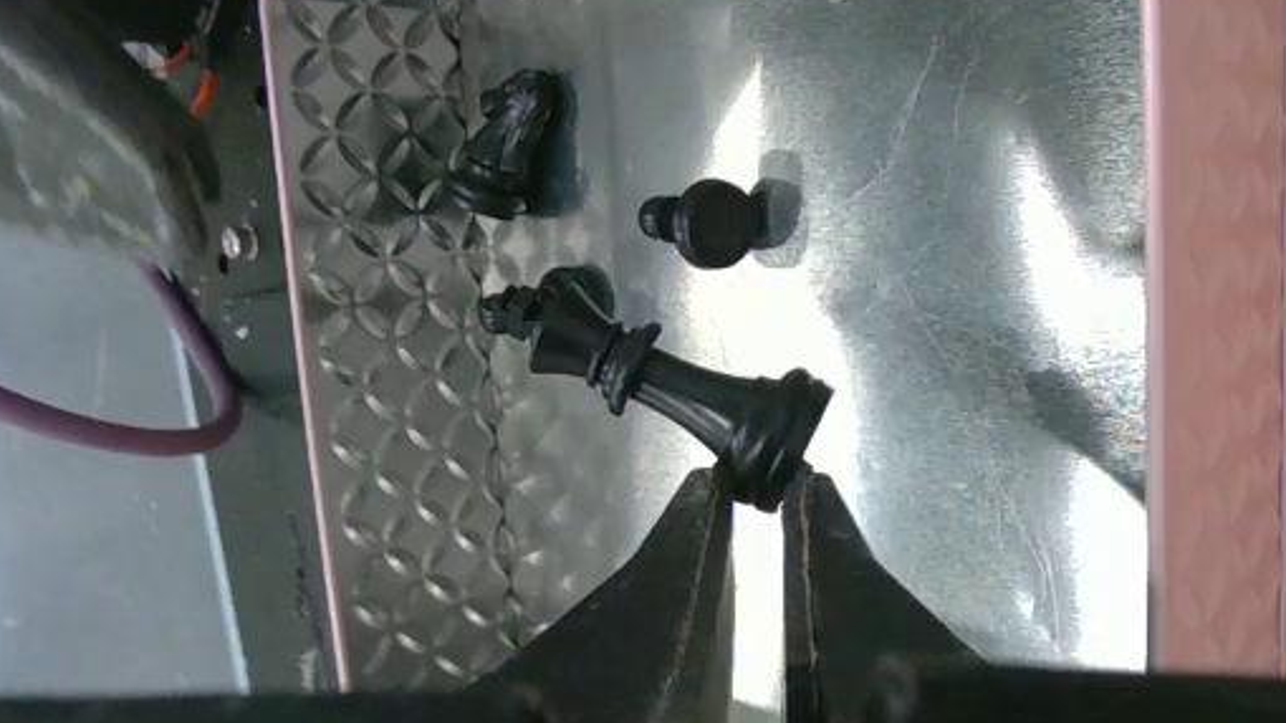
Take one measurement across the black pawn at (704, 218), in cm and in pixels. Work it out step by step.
Physical size ~ 1.5 cm
Opposite edges: (681, 254), (728, 182)
Size in pixels = sqrt((728 - 681)**2 + (254 - 182)**2) = 86 px
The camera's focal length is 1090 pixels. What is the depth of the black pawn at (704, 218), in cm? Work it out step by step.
Depth = focal length * physical size / size in pixels = 1090 * 1.5 / 86 = 19.0 cm
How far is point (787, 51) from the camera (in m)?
0.185
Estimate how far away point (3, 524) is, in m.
0.527
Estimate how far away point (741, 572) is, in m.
0.213
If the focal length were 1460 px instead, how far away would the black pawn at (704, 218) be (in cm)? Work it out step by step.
Depth = focal length * physical size / size in pixels = 1460 * 1.5 / 86 = 25.5 cm
